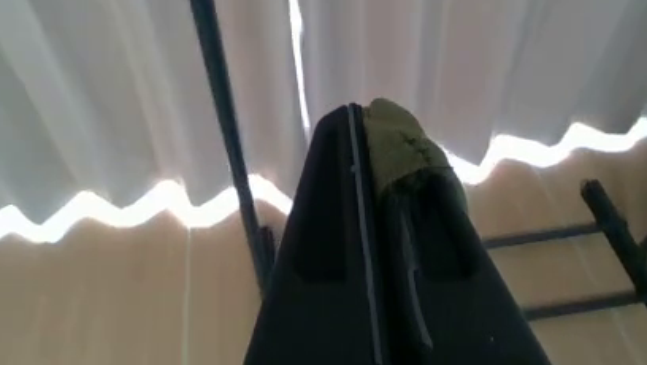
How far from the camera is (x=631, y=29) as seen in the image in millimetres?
944

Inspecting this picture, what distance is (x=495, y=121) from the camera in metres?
1.088

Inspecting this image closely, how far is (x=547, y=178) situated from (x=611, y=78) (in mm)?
260

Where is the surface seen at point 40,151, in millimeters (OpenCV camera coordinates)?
(-562, -64, 1018)

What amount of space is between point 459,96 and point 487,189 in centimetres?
26.1

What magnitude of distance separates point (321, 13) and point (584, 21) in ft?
1.608

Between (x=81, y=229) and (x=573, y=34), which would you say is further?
(x=81, y=229)

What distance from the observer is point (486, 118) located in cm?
105.7

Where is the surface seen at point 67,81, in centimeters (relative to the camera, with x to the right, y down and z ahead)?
(-43.6, -17.4, 86.5)

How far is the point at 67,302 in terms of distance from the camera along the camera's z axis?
106.0 cm

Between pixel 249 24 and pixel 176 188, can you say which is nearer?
pixel 249 24

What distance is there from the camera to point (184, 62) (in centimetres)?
86.9

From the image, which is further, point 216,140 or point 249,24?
point 216,140

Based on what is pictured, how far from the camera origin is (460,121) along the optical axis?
1077mm

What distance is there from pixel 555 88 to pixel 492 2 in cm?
29.4

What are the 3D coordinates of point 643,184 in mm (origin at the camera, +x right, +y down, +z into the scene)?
(725, 3, 1156)

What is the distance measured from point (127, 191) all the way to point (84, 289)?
0.217 meters

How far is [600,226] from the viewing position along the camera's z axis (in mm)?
1089

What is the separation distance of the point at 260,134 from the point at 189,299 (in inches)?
14.25

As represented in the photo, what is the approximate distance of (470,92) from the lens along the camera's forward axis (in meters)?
1.010

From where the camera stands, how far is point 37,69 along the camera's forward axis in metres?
0.846
